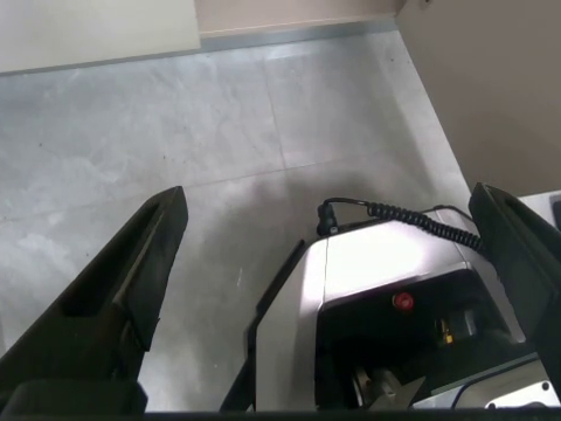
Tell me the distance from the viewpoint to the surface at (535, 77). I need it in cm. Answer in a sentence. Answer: The surface at (535, 77) appears at a camera distance of 47.6 centimeters.
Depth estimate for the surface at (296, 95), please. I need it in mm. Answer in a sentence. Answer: The camera is separated from the surface at (296, 95) by 802 millimeters.
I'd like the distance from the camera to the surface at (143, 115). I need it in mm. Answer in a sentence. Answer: The distance from the camera to the surface at (143, 115) is 759 millimeters.
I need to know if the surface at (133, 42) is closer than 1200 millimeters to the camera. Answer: yes
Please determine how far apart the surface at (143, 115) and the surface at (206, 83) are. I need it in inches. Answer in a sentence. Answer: The surface at (206, 83) lies at a distance from the surface at (143, 115) of about 5.5 inches.
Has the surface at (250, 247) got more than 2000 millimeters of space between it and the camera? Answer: no
